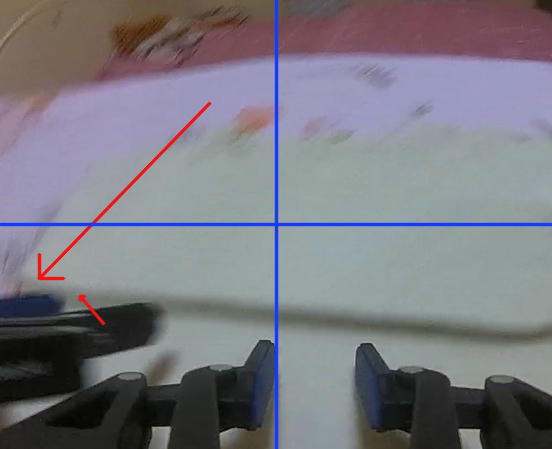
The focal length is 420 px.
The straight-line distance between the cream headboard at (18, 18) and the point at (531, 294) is 169.9cm.
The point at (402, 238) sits 20.7cm from the camera.
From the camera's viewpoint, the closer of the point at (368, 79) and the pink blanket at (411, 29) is the point at (368, 79).
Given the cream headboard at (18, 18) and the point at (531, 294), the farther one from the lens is the cream headboard at (18, 18).
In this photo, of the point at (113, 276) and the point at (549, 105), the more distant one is the point at (549, 105).
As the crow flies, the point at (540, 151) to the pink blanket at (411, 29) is 130.2cm.
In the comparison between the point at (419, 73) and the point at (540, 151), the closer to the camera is the point at (540, 151).
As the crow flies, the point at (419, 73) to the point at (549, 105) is 13.4cm.
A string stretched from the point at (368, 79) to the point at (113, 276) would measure 29.4cm.
